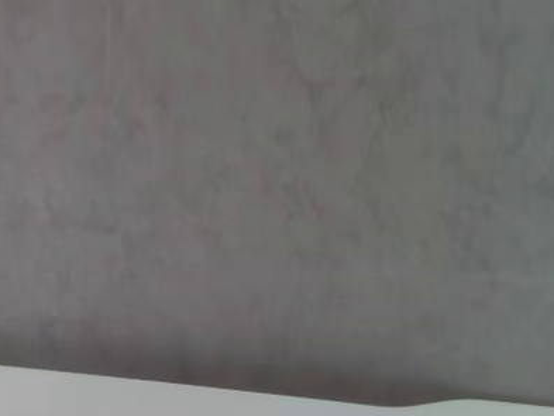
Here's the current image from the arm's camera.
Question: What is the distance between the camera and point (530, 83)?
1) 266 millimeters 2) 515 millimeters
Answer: 2)

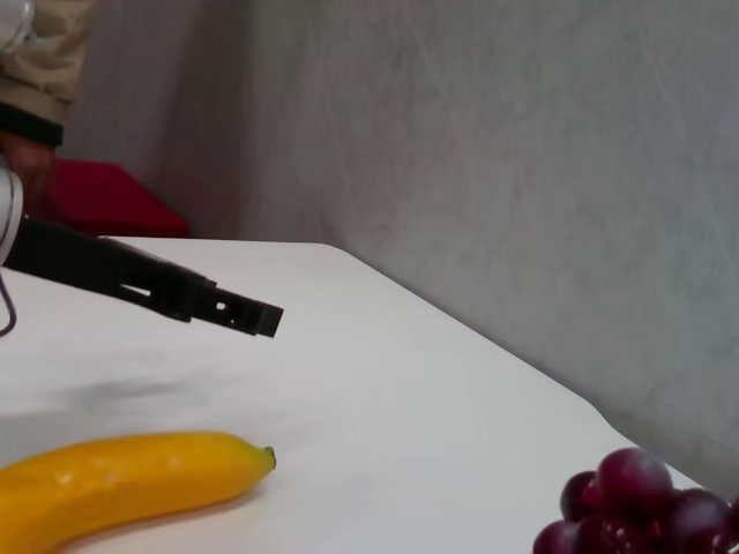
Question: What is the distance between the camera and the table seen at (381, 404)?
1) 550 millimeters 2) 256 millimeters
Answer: 1)

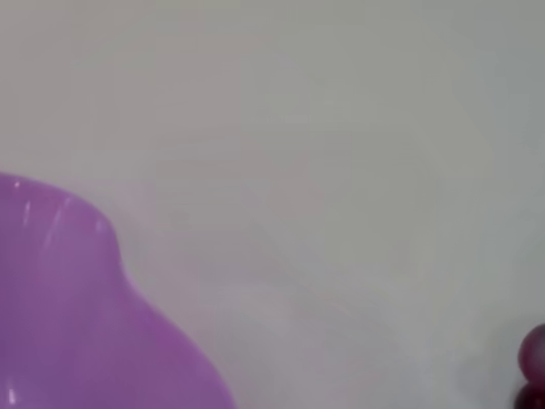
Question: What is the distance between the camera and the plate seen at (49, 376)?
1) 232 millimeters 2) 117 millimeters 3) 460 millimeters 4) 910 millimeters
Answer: 1)

